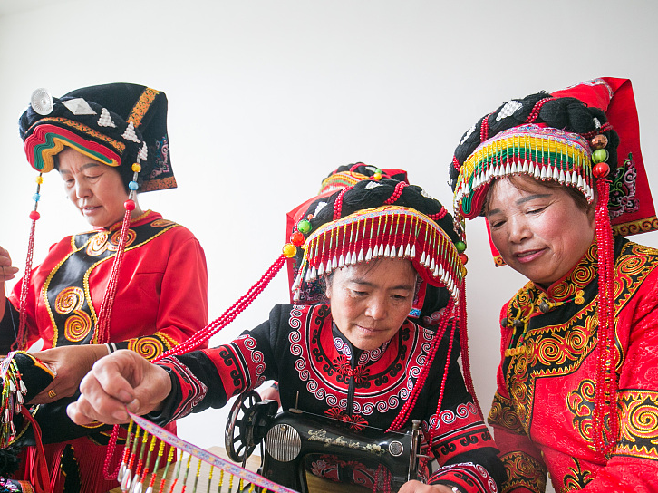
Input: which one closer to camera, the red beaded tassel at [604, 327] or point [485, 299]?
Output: the red beaded tassel at [604, 327]
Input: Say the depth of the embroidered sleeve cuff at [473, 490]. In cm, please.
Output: approximately 66.3cm
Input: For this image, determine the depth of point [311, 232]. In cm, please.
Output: approximately 76.8cm
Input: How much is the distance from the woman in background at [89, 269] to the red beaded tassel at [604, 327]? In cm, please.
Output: approximately 93.2cm
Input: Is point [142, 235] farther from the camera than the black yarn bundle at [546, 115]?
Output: yes
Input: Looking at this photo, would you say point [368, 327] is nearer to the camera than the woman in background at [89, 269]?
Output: yes
